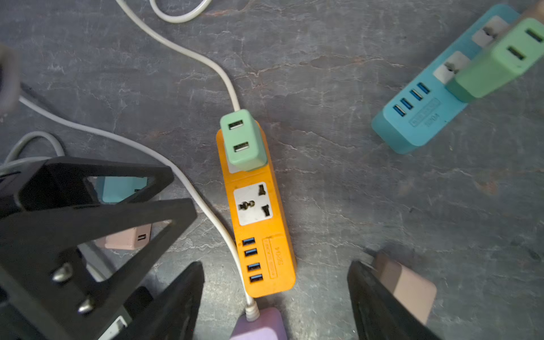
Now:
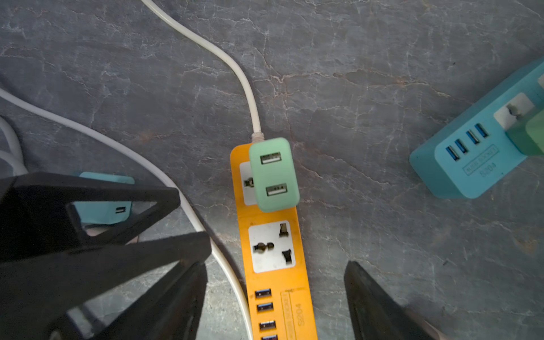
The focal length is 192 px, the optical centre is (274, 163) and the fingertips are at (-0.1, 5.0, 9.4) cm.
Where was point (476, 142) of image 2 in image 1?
[420, 99]
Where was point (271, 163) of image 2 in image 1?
[236, 128]
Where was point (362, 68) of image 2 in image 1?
[324, 54]
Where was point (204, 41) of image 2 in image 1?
[193, 54]
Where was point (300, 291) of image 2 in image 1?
[278, 237]
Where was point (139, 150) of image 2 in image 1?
[150, 146]
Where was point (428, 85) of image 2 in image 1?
[383, 59]
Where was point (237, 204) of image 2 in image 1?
[224, 173]
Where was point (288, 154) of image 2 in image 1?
[249, 120]
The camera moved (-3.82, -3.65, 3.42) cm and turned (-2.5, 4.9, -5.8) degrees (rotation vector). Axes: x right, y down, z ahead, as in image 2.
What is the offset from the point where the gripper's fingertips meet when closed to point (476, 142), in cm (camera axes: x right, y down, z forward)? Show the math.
Same point in image 1: (420, 99)
Lens distortion: small
Without the rotation = (420, 99) rotated by (2.5, -4.9, 5.8) degrees = (403, 107)
Parallax in x = 403 - 476 = -73 px
Pixels from centre = 403 - 274 = 129 px
Depth = (focal length × move right - pixels from centre × move ahead) / parallax = (192 × (-3.82) - 129 × 3.42) / (-73) = (-733.44 - 441.18) / (-73) = -1174.62 / (-73) = 16.1 cm
Right of the camera ≈ 17.0 cm
Down from the camera ≈ -1.6 cm
From the fingertips = (right, down, depth) - fingertips = (17.0, -1.6, 16.1) - (-0.1, 5.0, 9.4) = (17.1, -6.6, 6.7) cm
Between the fingers? no
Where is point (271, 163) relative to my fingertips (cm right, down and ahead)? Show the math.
Same point in image 1: (236, 128)
Lens distortion: small
Without the rotation = (236, 128) rotated by (2.5, -4.9, 5.8) degrees = (222, 114)
Parallax in x = 222 - 271 = -49 px
Pixels from centre = 222 - 274 = -52 px
Depth = (focal length × move right - pixels from centre × move ahead) / parallax = (192 × (-3.82) - (-52) × 3.42) / (-49) = (-733.44 - (-177.84)) / (-49) = -555.6 / (-49) = 11.3 cm
Right of the camera = (x - centre x) × depth / focal length = (271 - 274) × 11.3 / 192 = -0.2 cm
Down from the camera = (y - centre y) × depth / focal length = (163 - 163) × 11.3 / 192 = 0.0 cm
From the fingertips = (right, down, depth) - fingertips = (-0.2, 0.0, 11.3) - (-0.1, 5.0, 9.4) = (-0.1, -5.0, 1.9) cm
Between the fingers? no
